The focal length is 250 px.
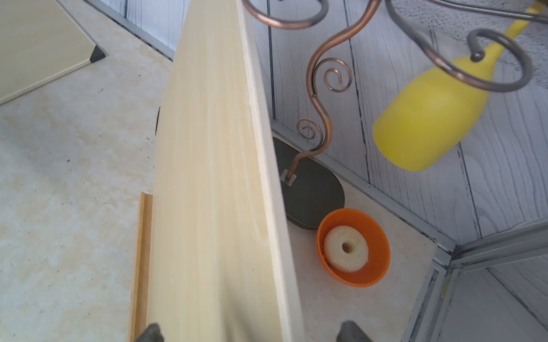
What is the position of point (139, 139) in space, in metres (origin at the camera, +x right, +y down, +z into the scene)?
(-0.262, -0.056, 0.462)

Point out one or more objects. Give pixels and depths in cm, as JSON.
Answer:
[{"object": "board", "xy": [218, 179], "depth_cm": 14.8}]

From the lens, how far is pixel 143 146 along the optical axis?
0.457m

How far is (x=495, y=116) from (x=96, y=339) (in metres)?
0.573

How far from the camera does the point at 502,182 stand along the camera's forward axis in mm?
364

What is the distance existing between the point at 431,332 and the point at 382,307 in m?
0.085

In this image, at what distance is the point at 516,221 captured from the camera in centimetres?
38.4

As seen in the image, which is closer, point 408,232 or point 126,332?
point 126,332

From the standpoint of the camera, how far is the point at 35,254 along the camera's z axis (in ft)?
1.126

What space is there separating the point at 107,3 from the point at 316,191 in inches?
27.27

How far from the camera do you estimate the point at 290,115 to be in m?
0.509

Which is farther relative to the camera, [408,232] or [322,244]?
[408,232]

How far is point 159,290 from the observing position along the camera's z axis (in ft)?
0.840

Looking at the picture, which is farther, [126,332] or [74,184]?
[74,184]

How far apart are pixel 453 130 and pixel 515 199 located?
0.701 ft

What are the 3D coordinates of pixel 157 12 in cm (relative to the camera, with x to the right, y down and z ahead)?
(-26.2, -32.8, 55.2)

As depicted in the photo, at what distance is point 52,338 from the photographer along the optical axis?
0.302m

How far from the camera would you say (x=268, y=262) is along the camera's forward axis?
0.093 m
